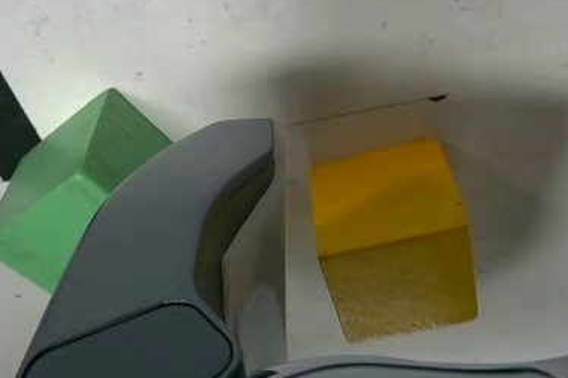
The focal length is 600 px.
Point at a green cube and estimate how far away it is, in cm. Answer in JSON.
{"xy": [63, 193], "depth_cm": 14.0}
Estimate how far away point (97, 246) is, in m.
0.09
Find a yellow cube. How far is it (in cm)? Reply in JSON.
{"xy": [389, 231], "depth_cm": 15.1}
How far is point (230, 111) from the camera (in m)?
0.18
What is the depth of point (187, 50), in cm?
16.4
